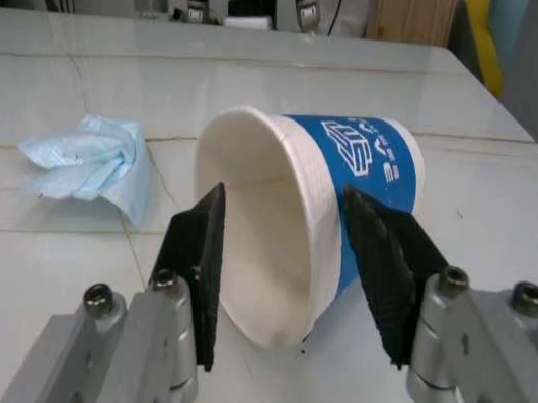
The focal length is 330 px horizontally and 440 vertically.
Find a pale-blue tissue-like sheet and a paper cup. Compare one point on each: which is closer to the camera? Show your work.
Pale-blue tissue-like sheet: at (96, 159), depth ≈ 25.2 cm
Paper cup: at (284, 259), depth ≈ 17.2 cm
Comparison: 17.2 < 25.2
Closer to the camera: paper cup
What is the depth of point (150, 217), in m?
0.231
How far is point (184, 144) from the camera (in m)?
0.312
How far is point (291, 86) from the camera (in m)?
0.441
